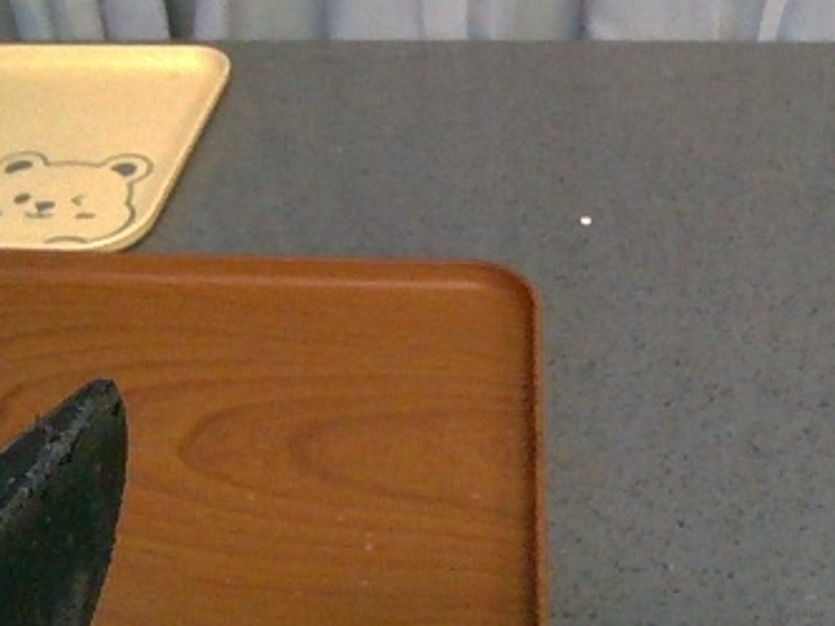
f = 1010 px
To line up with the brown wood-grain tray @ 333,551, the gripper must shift left.
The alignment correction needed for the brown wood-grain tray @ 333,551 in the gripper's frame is 54 millimeters left and 227 millimeters down.
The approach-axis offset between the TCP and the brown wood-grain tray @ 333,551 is 173 millimeters.
